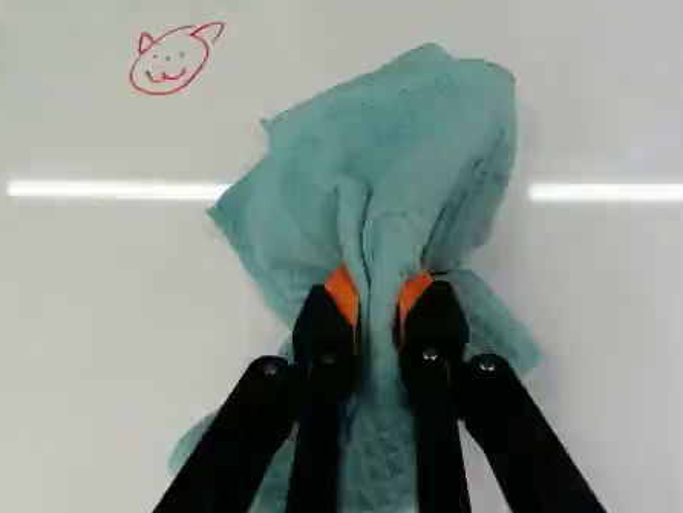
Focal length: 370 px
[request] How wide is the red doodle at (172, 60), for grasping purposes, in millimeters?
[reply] 64 mm
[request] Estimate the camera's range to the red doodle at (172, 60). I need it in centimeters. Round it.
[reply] 28 cm
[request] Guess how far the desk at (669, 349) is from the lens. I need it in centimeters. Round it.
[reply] 19 cm
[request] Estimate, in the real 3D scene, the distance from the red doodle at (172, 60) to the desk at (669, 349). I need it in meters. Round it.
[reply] 0.37 m
